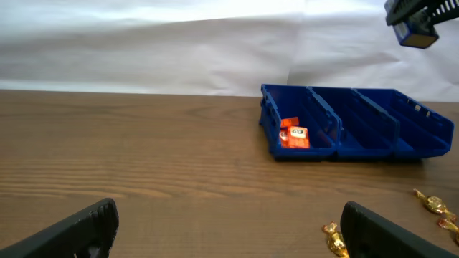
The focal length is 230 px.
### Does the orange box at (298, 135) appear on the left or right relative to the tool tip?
Hmm, right.

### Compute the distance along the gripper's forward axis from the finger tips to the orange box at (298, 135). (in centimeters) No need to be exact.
Around 30 centimeters forward.

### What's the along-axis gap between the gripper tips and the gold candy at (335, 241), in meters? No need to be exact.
About 0.12 meters.

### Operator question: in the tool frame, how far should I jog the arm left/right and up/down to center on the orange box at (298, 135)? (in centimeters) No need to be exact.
Move the gripper 11 centimeters right and 12 centimeters down.

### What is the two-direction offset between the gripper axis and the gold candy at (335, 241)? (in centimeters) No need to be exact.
Move 12 centimeters right and 16 centimeters down.

